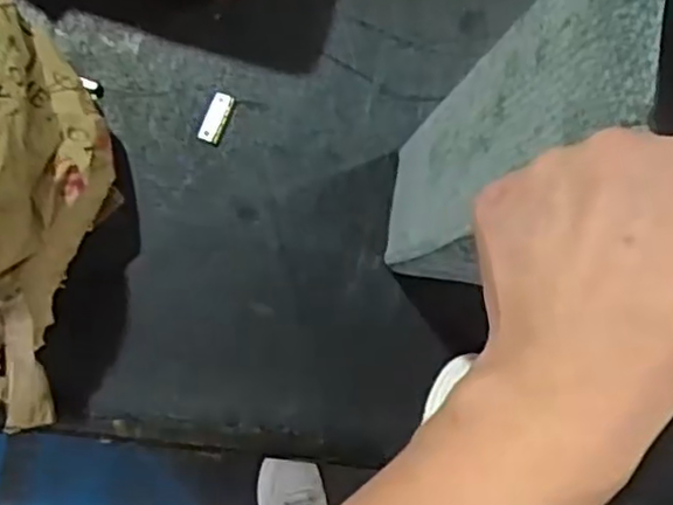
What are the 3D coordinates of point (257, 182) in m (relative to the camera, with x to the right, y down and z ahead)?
(-0.078, -0.069, 0.741)

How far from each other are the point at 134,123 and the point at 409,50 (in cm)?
28.5

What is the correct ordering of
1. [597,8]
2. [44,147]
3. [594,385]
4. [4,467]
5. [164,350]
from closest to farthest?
1. [594,385]
2. [597,8]
3. [44,147]
4. [164,350]
5. [4,467]

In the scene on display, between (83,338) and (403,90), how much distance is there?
396mm

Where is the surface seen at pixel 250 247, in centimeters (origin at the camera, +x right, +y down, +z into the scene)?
(-8.5, -0.5, 73.9)

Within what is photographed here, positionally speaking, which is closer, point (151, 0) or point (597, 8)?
point (597, 8)

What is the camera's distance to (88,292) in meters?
0.700

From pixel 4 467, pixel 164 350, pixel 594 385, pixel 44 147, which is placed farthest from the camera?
pixel 4 467

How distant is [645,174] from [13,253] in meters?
0.470

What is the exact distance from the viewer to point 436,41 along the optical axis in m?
0.771

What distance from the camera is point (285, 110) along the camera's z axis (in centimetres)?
74.2

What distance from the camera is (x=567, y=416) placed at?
211 millimetres

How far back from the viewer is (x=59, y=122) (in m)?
0.648

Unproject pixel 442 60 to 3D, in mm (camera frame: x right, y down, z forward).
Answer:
(110, -199, 771)

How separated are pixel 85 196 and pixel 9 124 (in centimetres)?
9.7

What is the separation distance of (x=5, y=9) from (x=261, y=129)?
0.797ft

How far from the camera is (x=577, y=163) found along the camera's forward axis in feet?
0.773

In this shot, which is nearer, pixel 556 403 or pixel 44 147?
pixel 556 403

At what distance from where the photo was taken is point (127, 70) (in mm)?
736

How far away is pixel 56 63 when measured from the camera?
661 millimetres

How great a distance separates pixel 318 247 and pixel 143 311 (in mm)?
182

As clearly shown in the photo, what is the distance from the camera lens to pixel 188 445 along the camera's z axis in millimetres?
723

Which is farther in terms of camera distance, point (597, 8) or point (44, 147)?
point (44, 147)
